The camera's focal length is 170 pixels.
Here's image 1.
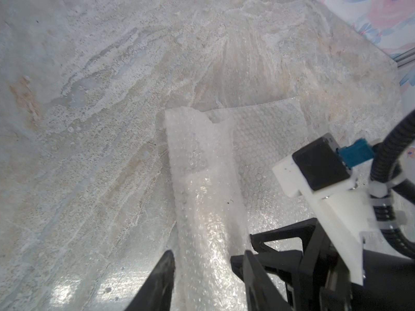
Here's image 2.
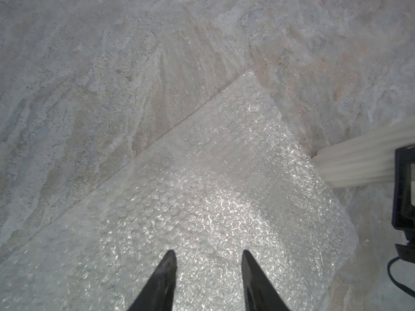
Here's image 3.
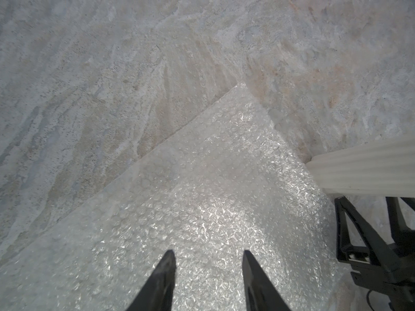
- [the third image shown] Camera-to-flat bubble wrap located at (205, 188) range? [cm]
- 22 centimetres
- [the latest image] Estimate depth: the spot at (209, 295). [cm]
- 20 centimetres
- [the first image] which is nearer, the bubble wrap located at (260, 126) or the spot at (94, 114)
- The spot at (94, 114)
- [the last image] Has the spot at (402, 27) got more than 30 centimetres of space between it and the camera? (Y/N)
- Y
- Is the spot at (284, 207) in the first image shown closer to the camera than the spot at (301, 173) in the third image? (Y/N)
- N
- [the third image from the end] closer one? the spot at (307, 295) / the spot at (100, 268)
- The spot at (307, 295)
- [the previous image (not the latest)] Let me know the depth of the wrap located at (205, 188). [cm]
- 22 centimetres
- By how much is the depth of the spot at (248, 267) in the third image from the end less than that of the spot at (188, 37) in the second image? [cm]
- 15 centimetres
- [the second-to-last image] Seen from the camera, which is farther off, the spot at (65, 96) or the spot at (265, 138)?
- The spot at (265, 138)
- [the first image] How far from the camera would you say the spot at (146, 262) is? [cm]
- 22 centimetres
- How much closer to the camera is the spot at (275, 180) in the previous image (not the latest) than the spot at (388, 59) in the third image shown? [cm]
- 12 centimetres
